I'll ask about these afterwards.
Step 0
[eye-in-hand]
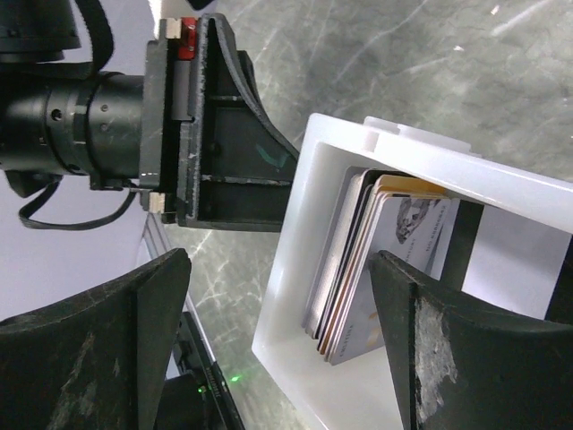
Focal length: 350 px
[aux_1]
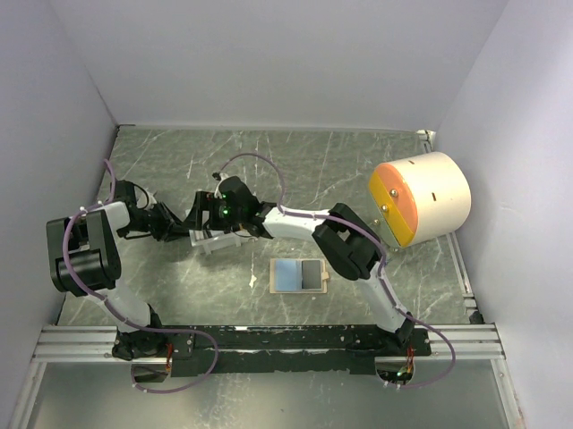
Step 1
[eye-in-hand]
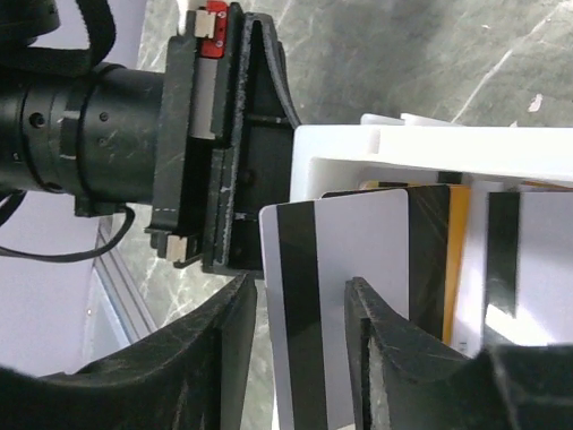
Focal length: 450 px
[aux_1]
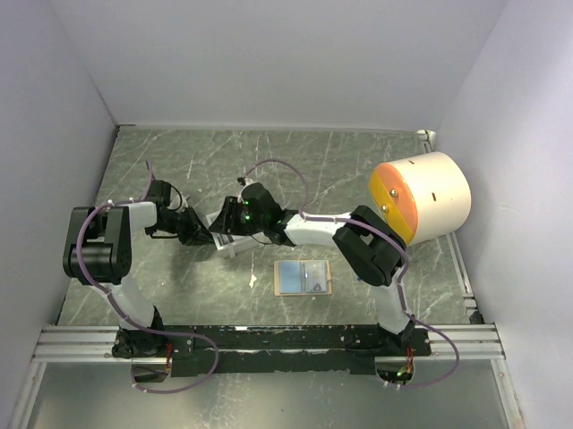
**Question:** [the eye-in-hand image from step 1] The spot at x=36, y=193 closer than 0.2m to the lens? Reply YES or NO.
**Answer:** NO

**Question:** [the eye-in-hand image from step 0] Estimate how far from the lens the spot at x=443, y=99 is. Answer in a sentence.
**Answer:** Along the camera's viewing axis, the spot at x=443, y=99 is 0.181m out.

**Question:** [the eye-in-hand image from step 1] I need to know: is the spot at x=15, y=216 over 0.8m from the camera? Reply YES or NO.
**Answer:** NO

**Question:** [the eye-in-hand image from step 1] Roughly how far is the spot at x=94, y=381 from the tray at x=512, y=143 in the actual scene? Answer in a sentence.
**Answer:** A straight line from the spot at x=94, y=381 to the tray at x=512, y=143 would be 0.089m long.

